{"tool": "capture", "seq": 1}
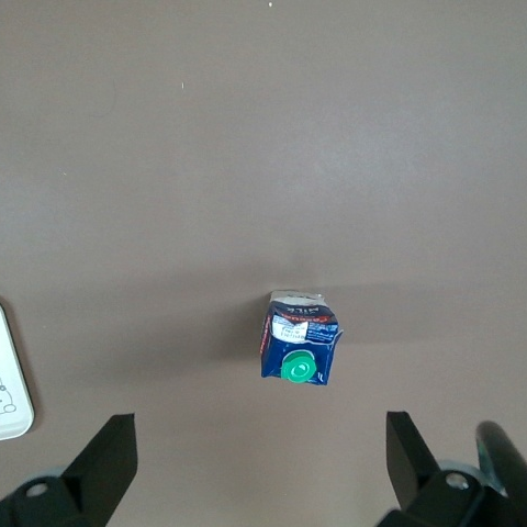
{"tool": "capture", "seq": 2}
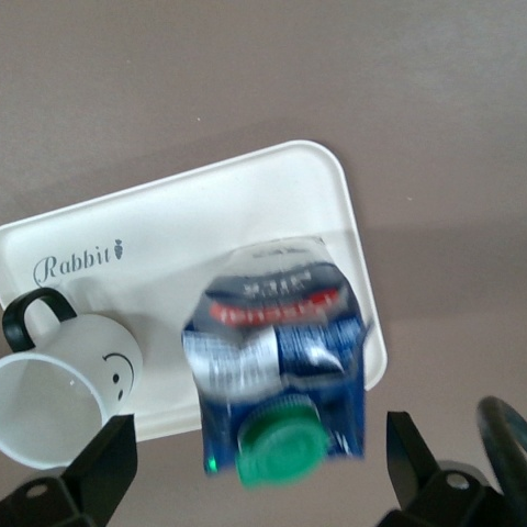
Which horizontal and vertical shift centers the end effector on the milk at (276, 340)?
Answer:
0.2 inches to the right, then 1.0 inches up
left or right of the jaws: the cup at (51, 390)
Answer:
left
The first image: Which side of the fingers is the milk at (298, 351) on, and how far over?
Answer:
0.9 inches to the right
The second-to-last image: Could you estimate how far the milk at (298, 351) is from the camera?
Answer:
approx. 16.3 inches
